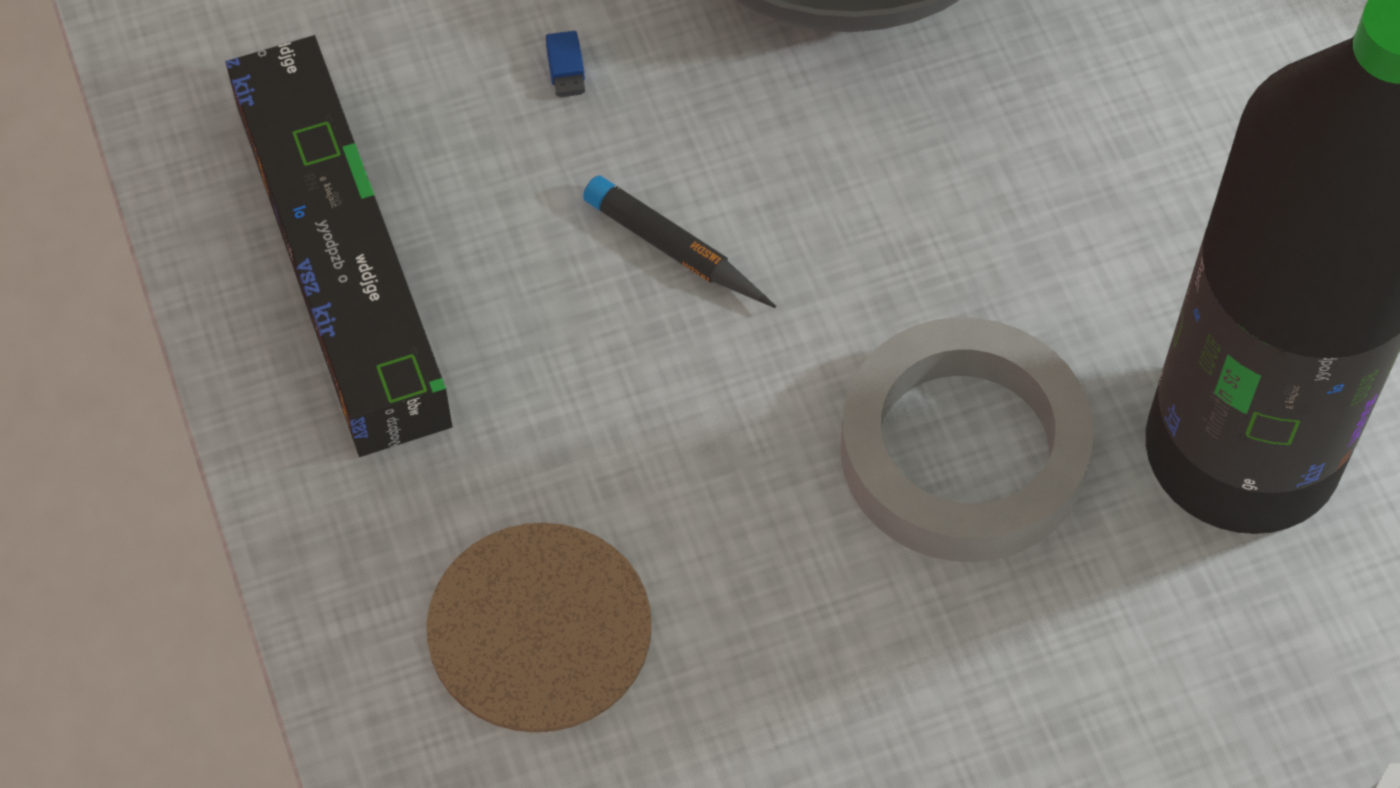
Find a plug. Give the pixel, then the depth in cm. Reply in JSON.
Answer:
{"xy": [565, 63], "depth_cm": 127.9}

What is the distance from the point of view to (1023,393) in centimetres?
119.9

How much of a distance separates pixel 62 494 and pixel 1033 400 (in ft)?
3.877

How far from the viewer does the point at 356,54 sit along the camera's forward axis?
1.294m

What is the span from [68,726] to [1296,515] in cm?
119.4

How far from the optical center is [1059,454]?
1163 millimetres

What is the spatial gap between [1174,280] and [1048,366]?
0.296 ft

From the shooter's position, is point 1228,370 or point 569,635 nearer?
point 1228,370

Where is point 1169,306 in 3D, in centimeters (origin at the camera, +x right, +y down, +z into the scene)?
(21.4, -4.0, 122.7)

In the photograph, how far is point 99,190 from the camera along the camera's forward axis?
7.583 ft

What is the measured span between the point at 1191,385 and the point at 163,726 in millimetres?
1176

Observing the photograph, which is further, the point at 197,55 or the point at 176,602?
the point at 176,602

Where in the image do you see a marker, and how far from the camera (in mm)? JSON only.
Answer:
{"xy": [669, 237], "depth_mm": 1229}

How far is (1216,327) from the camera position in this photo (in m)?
1.059

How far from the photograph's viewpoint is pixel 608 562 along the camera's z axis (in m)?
1.160

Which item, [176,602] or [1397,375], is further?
[176,602]

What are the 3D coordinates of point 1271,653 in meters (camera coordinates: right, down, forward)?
(0.243, 0.110, 1.144)

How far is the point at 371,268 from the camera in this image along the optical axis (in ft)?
3.911

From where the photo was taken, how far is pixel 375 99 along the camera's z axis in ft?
4.205
